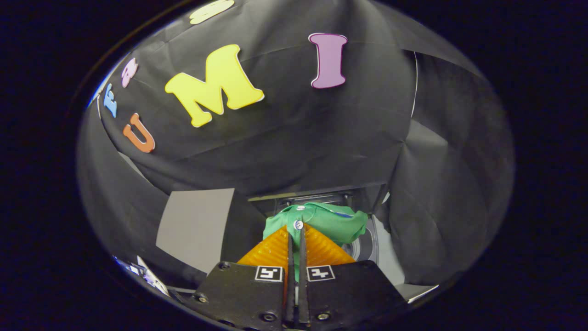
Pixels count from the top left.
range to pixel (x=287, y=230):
13.0 centimetres
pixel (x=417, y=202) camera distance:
55.2 centimetres
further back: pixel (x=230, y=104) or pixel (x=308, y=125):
Pixel (x=308, y=125)
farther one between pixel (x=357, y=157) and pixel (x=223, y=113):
Pixel (x=357, y=157)
